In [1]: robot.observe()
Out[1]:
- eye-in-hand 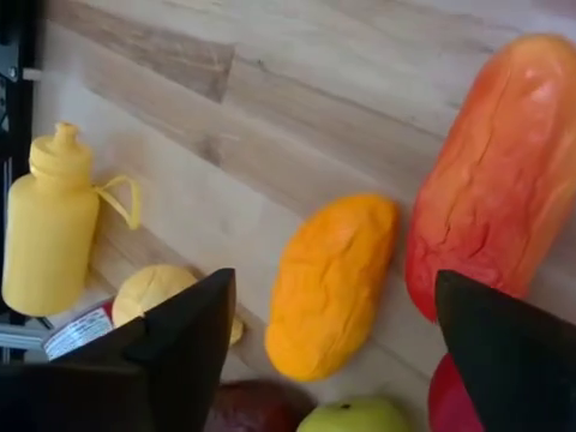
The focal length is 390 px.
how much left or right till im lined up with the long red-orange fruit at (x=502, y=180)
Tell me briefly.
Close to 5.9 cm right.
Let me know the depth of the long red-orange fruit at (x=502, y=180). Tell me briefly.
Roughly 13.2 cm.
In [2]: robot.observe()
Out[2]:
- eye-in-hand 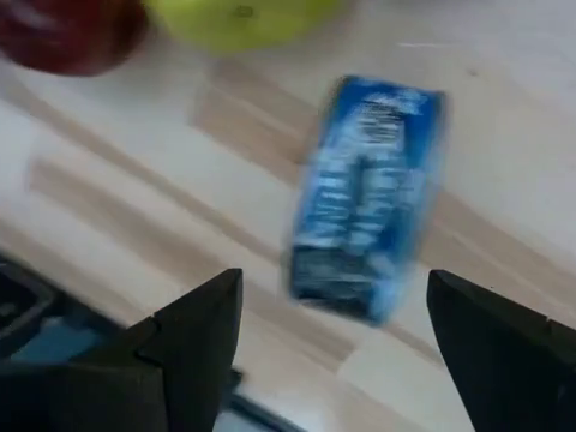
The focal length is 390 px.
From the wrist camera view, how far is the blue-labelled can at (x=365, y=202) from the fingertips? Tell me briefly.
2.5 cm away.
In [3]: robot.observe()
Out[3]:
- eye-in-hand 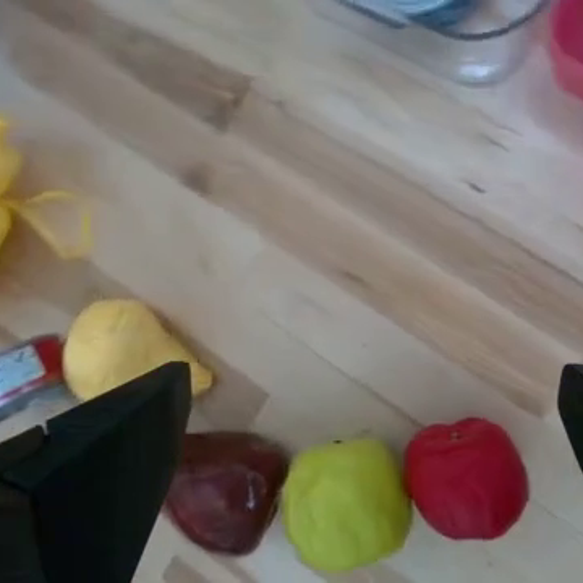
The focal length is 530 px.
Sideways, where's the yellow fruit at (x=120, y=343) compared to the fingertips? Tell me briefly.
13.4 cm left, roughly.
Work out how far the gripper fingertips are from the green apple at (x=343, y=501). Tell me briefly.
The gap is 18.8 cm.
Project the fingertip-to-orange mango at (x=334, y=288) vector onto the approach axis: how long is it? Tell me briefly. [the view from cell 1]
The orange mango at (x=334, y=288) is 7.0 cm ahead.
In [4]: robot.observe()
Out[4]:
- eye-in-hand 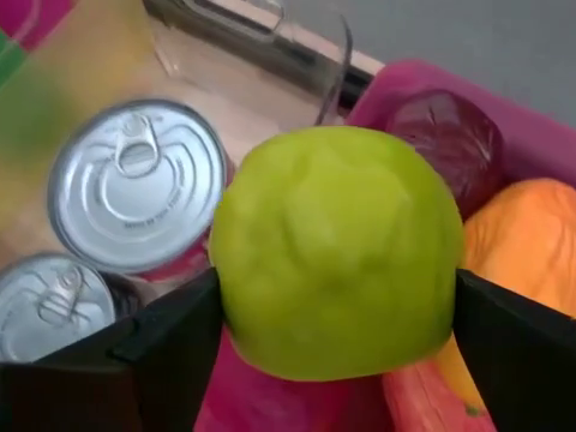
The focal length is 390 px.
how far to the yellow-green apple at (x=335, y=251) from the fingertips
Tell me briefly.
It's 2.9 cm.
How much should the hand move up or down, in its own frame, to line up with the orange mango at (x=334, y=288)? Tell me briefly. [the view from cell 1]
Around 4.4 cm down, I think.
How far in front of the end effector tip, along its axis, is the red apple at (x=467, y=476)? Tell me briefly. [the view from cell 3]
11.8 cm in the pointing direction.
